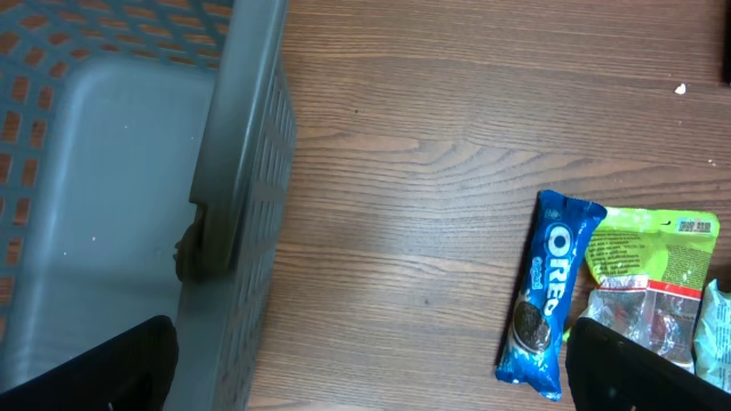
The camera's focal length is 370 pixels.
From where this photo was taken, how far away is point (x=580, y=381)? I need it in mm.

Roughly 83 millimetres.

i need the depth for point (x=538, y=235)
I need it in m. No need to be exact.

Approximately 0.38 metres.

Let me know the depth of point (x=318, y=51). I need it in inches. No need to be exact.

It's 15 inches away.

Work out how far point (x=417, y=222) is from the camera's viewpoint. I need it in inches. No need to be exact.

Somewhere near 15 inches.

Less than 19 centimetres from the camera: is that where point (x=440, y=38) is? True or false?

false

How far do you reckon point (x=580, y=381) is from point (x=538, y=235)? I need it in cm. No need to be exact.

Estimated: 32 centimetres.

